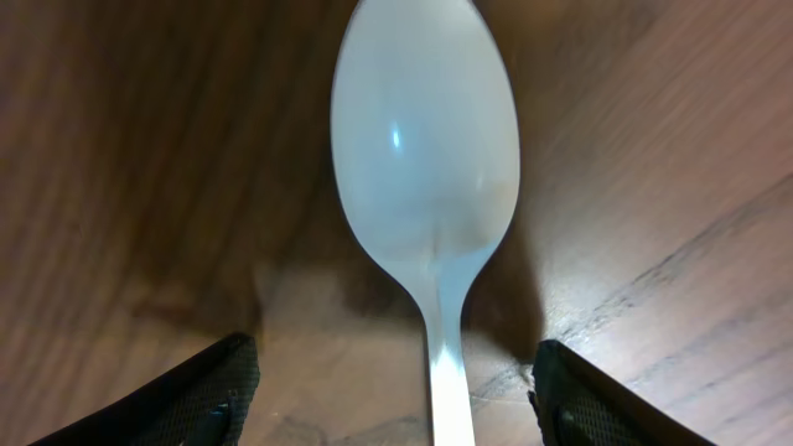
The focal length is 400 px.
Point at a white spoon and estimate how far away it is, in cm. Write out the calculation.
Position in the image: (423, 115)
Edges: (350, 223), (508, 223)
Apparent size = 508 - 350 = 158 px
Real size ≈ 3.4 cm
Depth = focal length × real size / apparent size = 400 × 3.4 / 158 = 8.6 cm
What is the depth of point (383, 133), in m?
0.080
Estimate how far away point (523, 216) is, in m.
0.086
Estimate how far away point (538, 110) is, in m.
0.079
